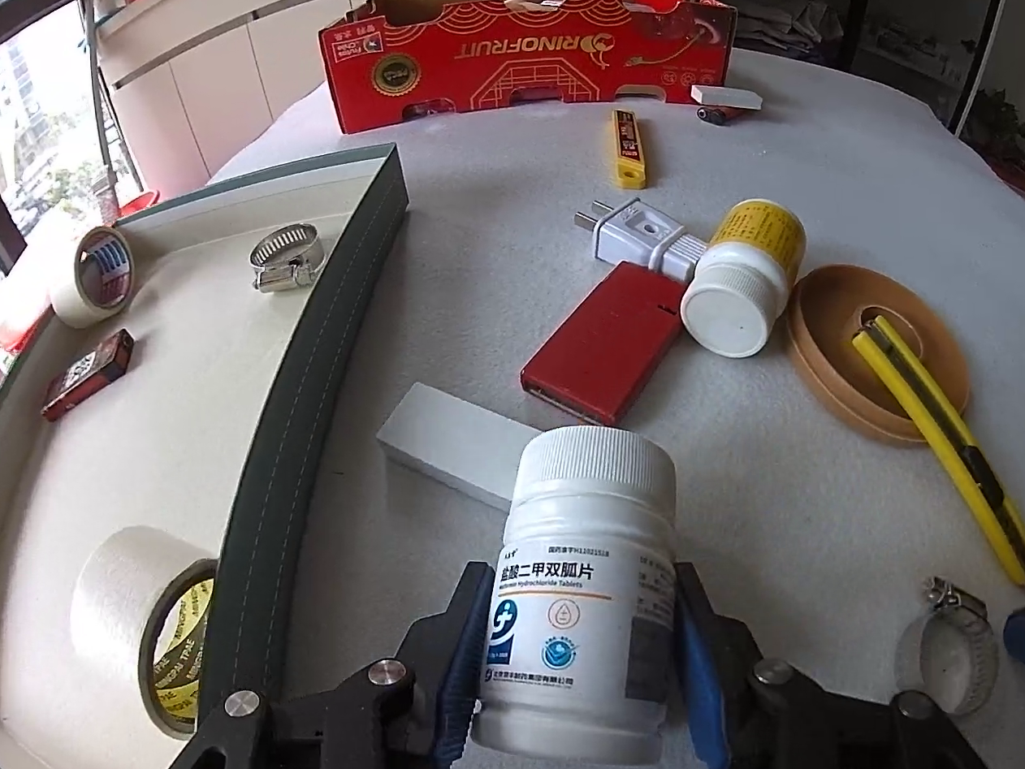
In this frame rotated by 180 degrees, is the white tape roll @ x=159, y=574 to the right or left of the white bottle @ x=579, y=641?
Right.

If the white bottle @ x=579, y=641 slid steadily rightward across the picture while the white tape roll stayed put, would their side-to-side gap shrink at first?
No.

